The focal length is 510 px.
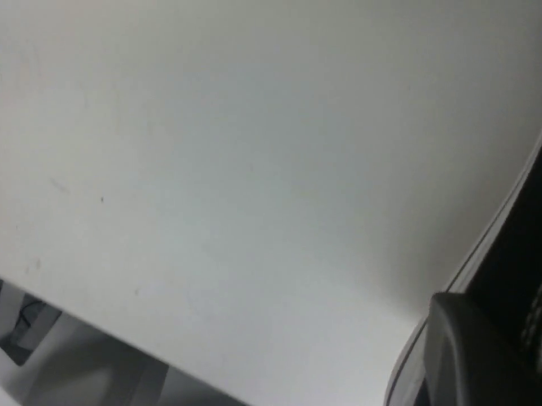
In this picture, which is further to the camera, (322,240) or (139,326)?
(139,326)

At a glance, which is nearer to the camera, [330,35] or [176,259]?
[330,35]

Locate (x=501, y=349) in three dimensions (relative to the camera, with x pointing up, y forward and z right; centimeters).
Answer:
(-2.6, 9.0, 4.0)

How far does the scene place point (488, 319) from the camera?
9.8cm

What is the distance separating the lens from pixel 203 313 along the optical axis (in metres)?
0.215

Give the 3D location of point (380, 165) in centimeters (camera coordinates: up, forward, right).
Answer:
(1.4, 18.7, 4.0)

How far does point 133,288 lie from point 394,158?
0.397 feet

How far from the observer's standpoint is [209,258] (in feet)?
0.685

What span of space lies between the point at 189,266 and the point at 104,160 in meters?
0.056

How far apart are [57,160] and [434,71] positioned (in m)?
0.152

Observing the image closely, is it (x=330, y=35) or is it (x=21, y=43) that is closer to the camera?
(x=330, y=35)

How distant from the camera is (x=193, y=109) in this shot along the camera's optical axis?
19.7 cm

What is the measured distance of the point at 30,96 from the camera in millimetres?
210

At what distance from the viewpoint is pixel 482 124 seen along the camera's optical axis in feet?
0.582

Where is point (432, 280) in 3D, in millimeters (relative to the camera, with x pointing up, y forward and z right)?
(-29, 192, 60)

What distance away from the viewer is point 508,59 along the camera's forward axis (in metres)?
0.171

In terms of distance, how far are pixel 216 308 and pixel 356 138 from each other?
90 mm

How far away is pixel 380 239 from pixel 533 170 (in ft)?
0.184

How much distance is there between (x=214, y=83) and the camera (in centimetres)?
19.3

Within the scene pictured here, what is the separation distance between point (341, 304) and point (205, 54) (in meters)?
0.109

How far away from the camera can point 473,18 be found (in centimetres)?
17.1
